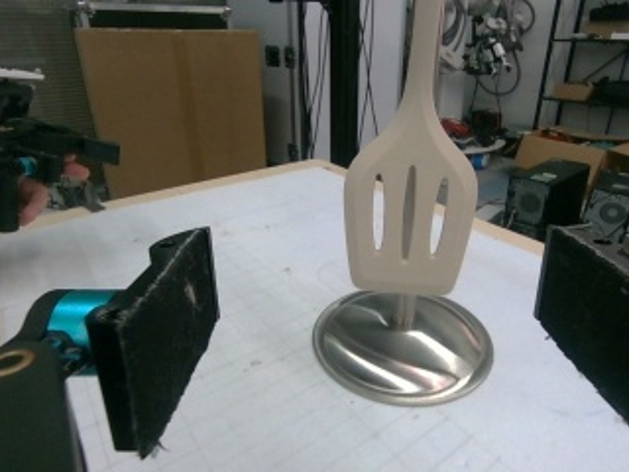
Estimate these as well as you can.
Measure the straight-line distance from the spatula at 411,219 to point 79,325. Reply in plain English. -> The Euclidean distance from the spatula at 411,219 to point 79,325 measures 0.211 metres.
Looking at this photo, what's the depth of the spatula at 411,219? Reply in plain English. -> Relative to the camera, the spatula at 411,219 sits at a depth of 0.256 metres.
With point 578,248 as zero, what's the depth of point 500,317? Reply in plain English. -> The extra depth of point 500,317 over point 578,248 is 0.291 metres.
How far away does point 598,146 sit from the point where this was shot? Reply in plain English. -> The distance between the camera and point 598,146 comes out to 2.273 metres.
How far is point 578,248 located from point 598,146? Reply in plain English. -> The real-world distance between point 578,248 and point 598,146 is approximately 2.705 metres.
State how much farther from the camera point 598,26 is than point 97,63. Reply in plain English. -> The depth gap between point 97,63 and the farther point 598,26 is 0.775 metres.
